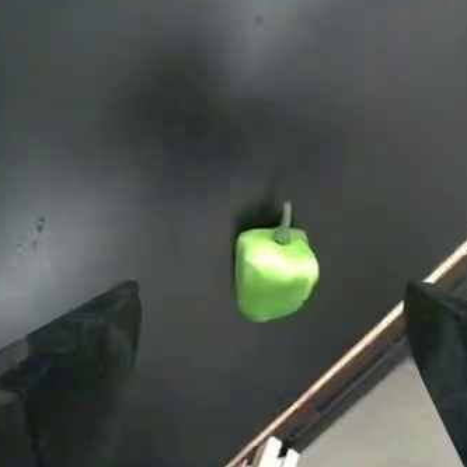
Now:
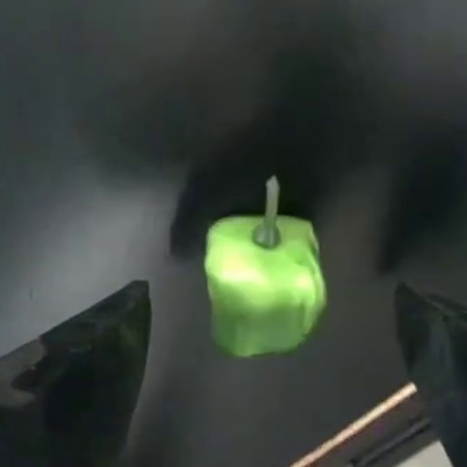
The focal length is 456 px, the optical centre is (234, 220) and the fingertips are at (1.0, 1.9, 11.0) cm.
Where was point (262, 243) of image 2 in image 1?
[280, 241]
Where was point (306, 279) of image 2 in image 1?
[308, 263]
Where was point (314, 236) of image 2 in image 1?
[310, 234]
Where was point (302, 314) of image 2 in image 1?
[304, 287]
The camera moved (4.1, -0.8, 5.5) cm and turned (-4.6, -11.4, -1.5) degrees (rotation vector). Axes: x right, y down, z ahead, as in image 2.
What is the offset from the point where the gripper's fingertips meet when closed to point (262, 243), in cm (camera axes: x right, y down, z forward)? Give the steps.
In image 1: (280, 241)
Lens distortion: small
Corrected for the turn = (280, 241) rotated by (4.6, 11.4, 1.5) degrees = (375, 207)
Parallax in x = 375 - 262 = 113 px
Pixels from centre = 375 - 234 = 141 px
Depth = (focal length * move right - pixels from centre * move ahead) / parallax = (456 * 4.1 - 141 * 5.5) / 113 = (1869.6 - 775.5) / 113 = 1094.1 / 113 = 9.7 cm
Right of the camera = (x - centre x) * depth / focal length = (262 - 234) * 9.7 / 456 = 0.6 cm
Down from the camera = (y - centre y) * depth / focal length = (243 - 220) * 9.7 / 456 = 0.5 cm
From the fingertips = (right, down, depth) - fingertips = (0.6, 0.5, 9.7) - (1.0, 1.9, 11.0) = (-0.4, -1.4, -1.3) cm
Between the fingers? maybe
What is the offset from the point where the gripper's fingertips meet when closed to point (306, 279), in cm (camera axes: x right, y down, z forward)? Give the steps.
In image 1: (308, 263)
Lens distortion: small
Corrected for the turn = (308, 263) rotated by (4.6, 11.4, 1.5) degrees = (404, 231)
Parallax in x = 404 - 306 = 98 px
Pixels from centre = 404 - 234 = 170 px
Depth = (focal length * move right - pixels from centre * move ahead) / parallax = (456 * 4.1 - 170 * 5.5) / 98 = (1869.6 - 935) / 98 = 934.6 / 98 = 9.5 cm
Right of the camera = (x - centre x) * depth / focal length = (306 - 234) * 9.5 / 456 = 1.5 cm
Down from the camera = (y - centre y) * depth / focal length = (279 - 220) * 9.5 / 456 = 1.2 cm
From the fingertips = (right, down, depth) - fingertips = (1.5, 1.2, 9.5) - (1.0, 1.9, 11.0) = (0.5, -0.7, -1.5) cm
Between the fingers? maybe
